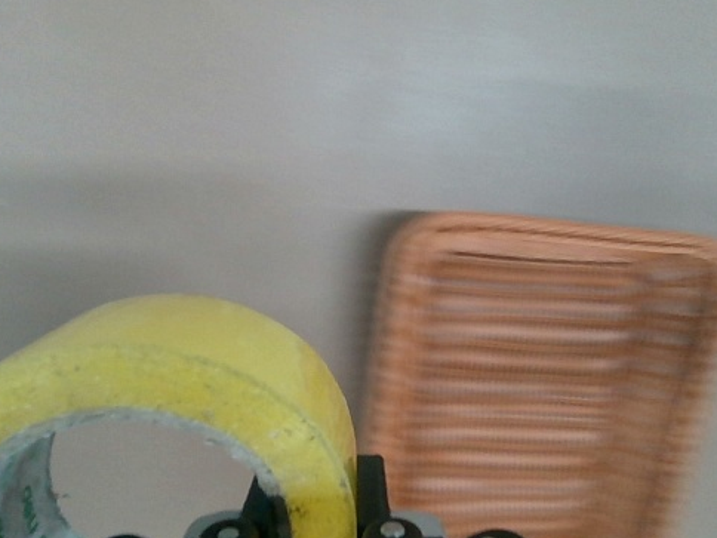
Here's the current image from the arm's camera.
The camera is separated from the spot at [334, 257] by 40.0 cm.
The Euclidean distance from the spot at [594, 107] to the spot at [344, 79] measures 17.9 cm.
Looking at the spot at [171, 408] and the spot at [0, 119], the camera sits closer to the spot at [171, 408].
